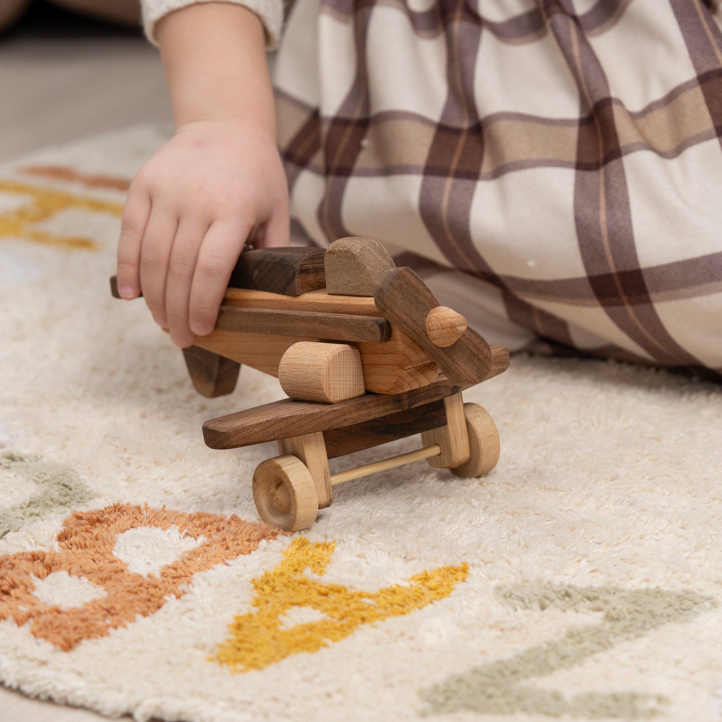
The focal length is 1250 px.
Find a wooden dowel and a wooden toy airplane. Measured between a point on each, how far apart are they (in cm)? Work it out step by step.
Wooden dowel: pixel (385, 464), depth ≈ 52.3 cm
Wooden toy airplane: pixel (342, 370), depth ≈ 49.4 cm
Offset across the image ≈ 4.3 cm
Depth offset = 52.3 - 49.4 = 2.9 cm
Total distance = √(offset across the image² + depth offset²) = √(4.3² + 2.9²) = 5.2 cm
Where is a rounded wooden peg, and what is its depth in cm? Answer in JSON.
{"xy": [321, 371], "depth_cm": 48.6}
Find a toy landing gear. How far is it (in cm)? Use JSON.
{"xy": [439, 449], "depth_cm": 53.5}
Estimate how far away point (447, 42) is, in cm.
69.5
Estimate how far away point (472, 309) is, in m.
0.699
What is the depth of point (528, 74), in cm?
66.8
